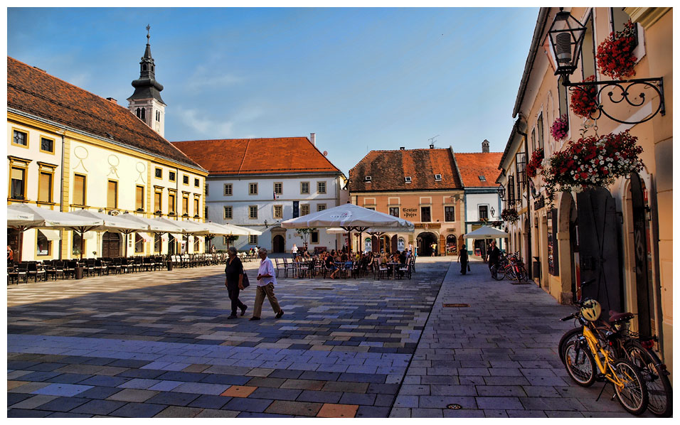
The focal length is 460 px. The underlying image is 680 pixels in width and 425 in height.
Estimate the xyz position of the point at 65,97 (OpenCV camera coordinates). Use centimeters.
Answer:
(-1953, -818, 3272)

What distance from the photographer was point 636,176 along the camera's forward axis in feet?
18.0

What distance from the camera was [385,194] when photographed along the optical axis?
49.5 meters

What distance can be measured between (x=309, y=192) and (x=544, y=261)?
40.6 meters

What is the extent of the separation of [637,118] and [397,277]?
47.0 ft

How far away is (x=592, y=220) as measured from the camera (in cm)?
751

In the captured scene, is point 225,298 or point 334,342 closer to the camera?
point 334,342

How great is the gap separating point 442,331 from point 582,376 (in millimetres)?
3363

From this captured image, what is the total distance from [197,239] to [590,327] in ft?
132

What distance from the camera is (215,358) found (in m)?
6.47

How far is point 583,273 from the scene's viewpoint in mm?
7777

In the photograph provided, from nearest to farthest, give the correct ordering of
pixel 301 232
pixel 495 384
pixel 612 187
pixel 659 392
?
pixel 659 392 < pixel 495 384 < pixel 612 187 < pixel 301 232

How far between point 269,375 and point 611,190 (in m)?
5.93

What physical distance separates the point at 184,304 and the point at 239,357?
5971mm

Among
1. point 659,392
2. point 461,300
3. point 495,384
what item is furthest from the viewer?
point 461,300

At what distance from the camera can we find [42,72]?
108 ft

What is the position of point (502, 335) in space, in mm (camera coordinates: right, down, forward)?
(2755, 2080, 7789)

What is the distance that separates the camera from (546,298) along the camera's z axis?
1256 cm

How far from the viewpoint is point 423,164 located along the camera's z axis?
171 feet

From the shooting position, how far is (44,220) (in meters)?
17.5

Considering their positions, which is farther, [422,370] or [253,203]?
[253,203]

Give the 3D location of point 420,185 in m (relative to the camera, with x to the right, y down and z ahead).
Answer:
(8.75, -2.89, 49.81)

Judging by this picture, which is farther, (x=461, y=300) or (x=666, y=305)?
(x=461, y=300)
